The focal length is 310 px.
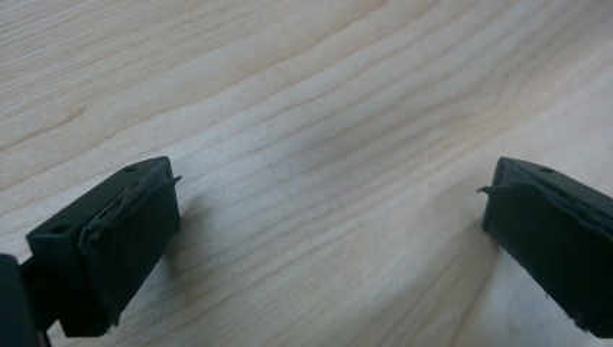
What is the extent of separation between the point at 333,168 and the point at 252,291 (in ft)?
0.146

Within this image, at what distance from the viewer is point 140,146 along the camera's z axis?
103 millimetres

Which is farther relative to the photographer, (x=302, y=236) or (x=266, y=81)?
(x=266, y=81)

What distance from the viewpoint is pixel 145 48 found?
0.118 metres

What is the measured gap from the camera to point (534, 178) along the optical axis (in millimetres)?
69

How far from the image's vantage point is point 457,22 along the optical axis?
0.128m

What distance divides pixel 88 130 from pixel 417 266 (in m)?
0.114

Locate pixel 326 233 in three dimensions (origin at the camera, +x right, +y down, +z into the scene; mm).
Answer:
(6, 18, 94)

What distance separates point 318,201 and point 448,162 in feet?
0.151

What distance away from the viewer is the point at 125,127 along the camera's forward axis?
10.5 cm

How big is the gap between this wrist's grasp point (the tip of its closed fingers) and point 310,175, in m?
0.016

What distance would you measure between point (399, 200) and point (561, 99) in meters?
0.077

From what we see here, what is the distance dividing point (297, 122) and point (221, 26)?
0.174 feet

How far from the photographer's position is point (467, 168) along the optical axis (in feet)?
0.340

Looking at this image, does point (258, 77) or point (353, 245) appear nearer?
point (353, 245)

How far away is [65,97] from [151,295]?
0.252ft

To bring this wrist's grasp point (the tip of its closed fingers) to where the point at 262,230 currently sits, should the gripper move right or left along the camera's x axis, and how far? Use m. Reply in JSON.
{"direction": "left", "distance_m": 0.023}

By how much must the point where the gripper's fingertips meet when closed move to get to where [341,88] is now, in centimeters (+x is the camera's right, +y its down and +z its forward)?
(0.3, -3.7, 0.2)

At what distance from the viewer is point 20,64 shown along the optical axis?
0.373ft

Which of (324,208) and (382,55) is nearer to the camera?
(324,208)

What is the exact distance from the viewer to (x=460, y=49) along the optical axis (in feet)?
0.403

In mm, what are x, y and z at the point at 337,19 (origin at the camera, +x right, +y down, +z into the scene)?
(13, -62, 127)

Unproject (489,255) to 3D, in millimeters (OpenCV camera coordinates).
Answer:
(55, 25, 93)

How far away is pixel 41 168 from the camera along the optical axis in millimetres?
99

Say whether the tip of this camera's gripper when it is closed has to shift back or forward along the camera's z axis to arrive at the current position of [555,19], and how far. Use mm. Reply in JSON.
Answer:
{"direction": "forward", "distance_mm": 18}
